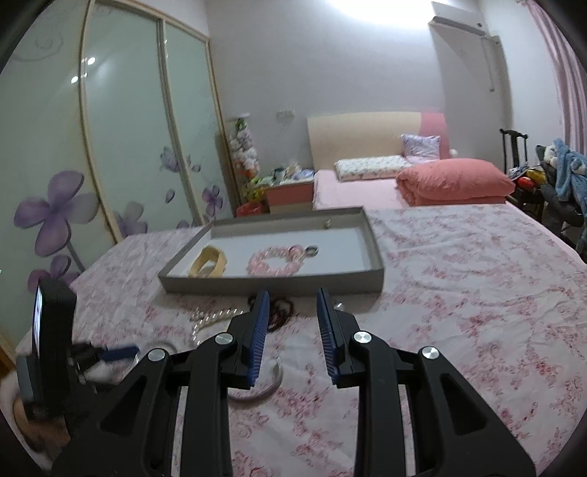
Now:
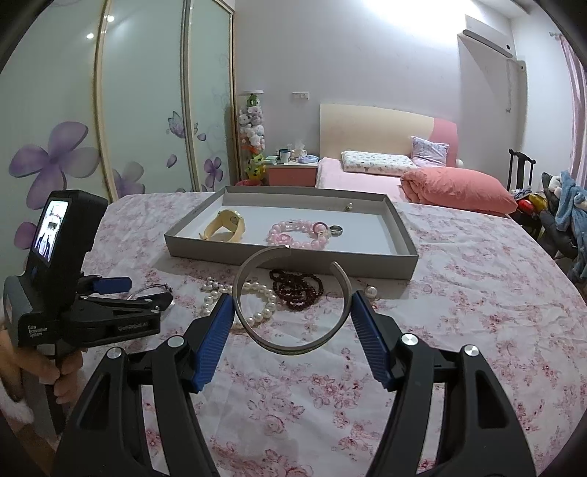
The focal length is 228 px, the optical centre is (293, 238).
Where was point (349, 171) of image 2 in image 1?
[345, 180]
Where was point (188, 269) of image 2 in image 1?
[180, 303]
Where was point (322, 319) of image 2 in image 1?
[290, 338]
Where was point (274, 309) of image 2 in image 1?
hidden
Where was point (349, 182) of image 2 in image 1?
[344, 192]
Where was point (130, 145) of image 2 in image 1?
[127, 186]
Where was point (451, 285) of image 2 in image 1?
[426, 290]
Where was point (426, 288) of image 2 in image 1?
[398, 298]
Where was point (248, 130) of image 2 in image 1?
[240, 154]
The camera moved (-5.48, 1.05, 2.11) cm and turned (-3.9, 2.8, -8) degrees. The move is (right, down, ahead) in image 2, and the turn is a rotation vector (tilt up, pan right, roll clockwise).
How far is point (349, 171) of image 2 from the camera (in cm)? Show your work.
Match in image 1: (345, 180)
Lens distortion: small
With the camera's turn undone = (345, 180) rotated by (3.9, -2.8, 8) degrees = (343, 171)
Parallax in x = 343 - 349 = -6 px, too small to triangulate
Estimated depth: about 175.8 cm
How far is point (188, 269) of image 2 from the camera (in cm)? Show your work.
Match in image 1: (180, 303)
Lens distortion: too large to triangulate
Estimated depth: about 27.0 cm
